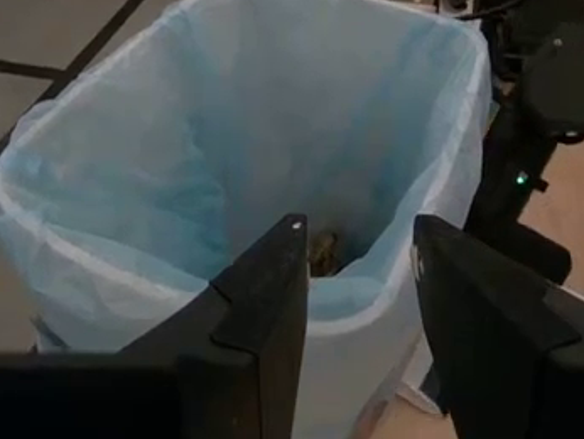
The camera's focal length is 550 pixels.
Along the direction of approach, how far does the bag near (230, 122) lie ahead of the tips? Roughly 10 inches.
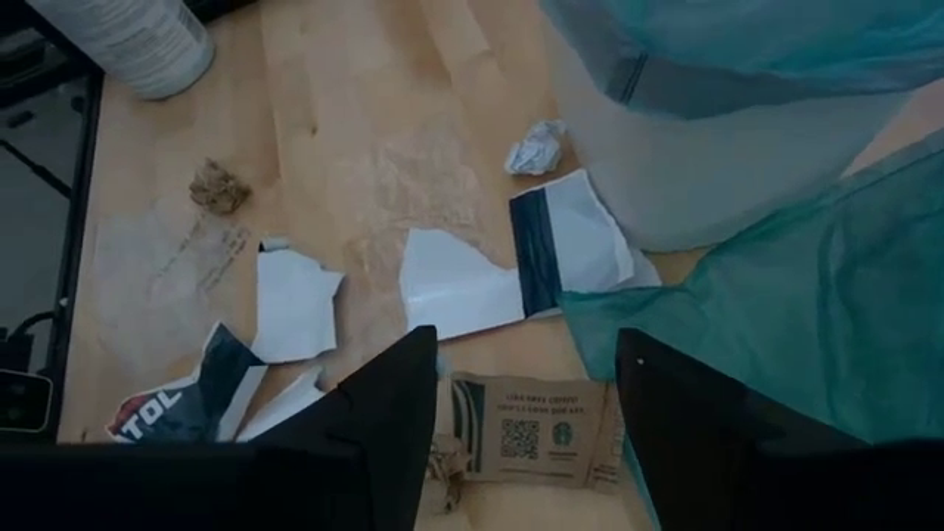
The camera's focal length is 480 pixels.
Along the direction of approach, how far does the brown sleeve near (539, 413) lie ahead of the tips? Roughly 6 inches.
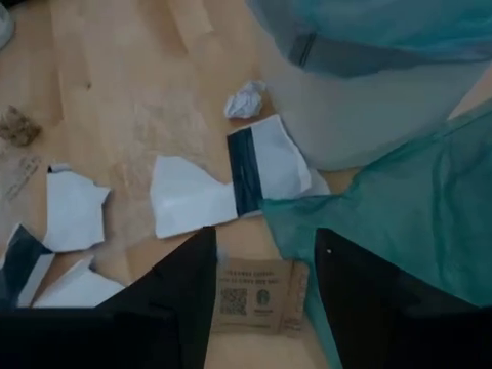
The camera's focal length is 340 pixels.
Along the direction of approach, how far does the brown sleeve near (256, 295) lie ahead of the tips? Roughly 5 inches.
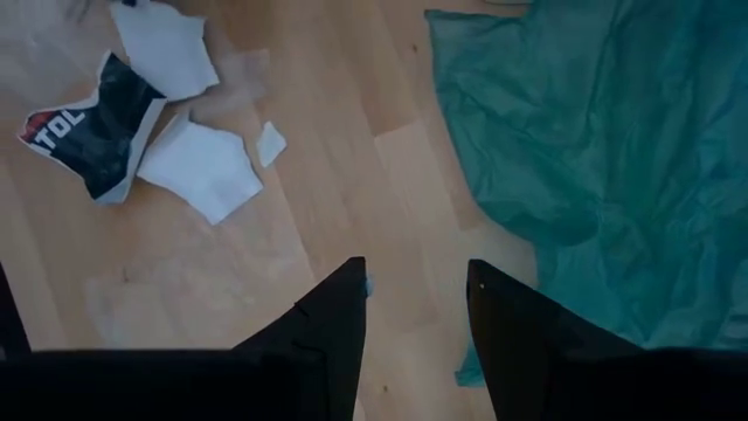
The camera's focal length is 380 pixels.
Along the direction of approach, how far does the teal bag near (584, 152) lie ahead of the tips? Roughly 8 inches.
